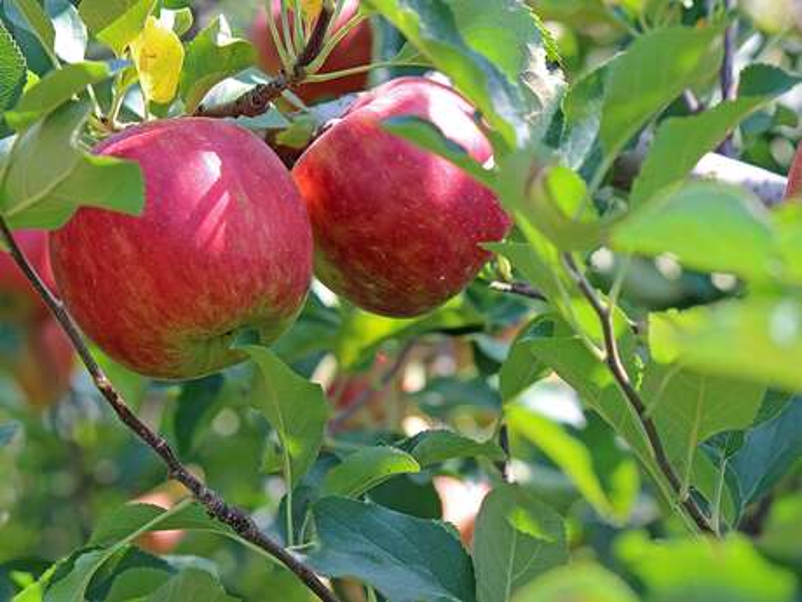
direct distance the yellow leaf at column 157, row 61–the red apple at column 187, row 252: 8.1 centimeters
the yellow leaf at column 157, row 61/the brown branch at column 630, row 389 closer to camera: the brown branch
width across the yellow leaf at column 157, row 61: 1.5 centimeters
the red apple at column 187, row 252 aperture needed: 7.9 centimeters
distance from camera to the red apple at column 187, row 252: 69.5 centimeters
